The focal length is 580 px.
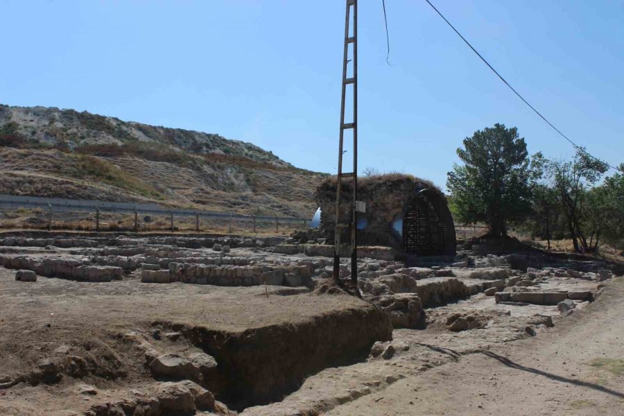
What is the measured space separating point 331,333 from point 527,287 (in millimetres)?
9556

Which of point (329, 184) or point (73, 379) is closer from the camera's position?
point (73, 379)

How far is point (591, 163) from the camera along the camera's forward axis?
3581cm

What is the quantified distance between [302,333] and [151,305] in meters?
2.83

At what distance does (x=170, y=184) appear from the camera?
2574 inches

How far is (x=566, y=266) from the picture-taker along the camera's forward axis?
26.3 m

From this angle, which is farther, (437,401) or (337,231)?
(337,231)

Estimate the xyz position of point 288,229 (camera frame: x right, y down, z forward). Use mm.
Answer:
(-1875, 1707, 46531)

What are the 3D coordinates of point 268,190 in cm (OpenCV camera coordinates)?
(-563, -230, 7494)

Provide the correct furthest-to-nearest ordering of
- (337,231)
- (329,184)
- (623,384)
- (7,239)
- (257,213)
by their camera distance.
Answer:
(257,213) → (329,184) → (7,239) → (337,231) → (623,384)

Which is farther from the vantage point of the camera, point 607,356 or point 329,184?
point 329,184

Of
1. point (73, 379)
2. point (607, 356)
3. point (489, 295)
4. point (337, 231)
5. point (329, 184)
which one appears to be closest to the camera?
point (73, 379)

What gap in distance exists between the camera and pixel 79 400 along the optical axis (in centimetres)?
532

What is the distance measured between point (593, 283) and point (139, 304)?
546 inches

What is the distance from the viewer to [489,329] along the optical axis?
33.3 ft

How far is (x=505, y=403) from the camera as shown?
20.4ft

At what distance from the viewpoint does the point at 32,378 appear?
220 inches

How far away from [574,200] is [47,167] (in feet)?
143

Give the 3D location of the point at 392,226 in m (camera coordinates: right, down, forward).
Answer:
(3.95, 0.90, 28.17)

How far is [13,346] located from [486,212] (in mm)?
32680

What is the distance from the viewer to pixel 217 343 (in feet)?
23.9

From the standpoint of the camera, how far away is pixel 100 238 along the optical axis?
1063 inches

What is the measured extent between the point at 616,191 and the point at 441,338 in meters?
31.2
